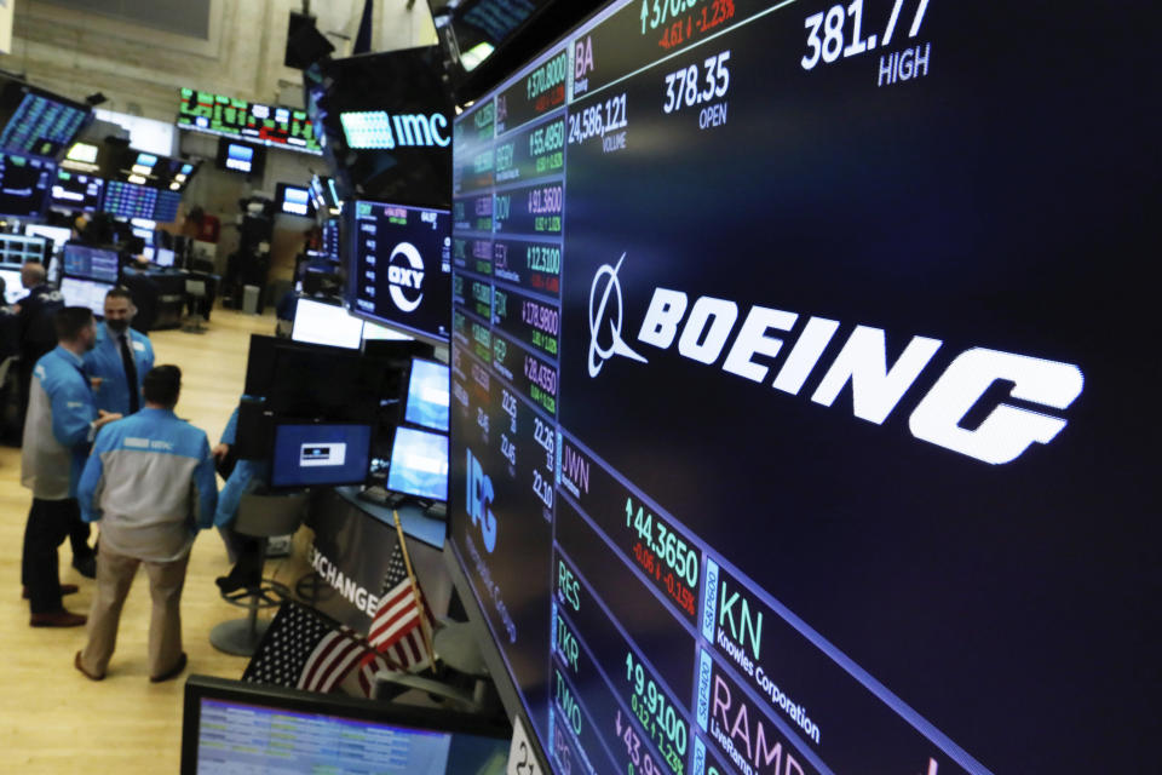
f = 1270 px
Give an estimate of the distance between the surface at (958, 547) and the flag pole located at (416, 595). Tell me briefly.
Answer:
approx 2.15 m
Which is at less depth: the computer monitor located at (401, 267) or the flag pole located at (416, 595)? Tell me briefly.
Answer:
The flag pole.
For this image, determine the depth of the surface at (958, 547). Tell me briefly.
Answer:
1.75 m.
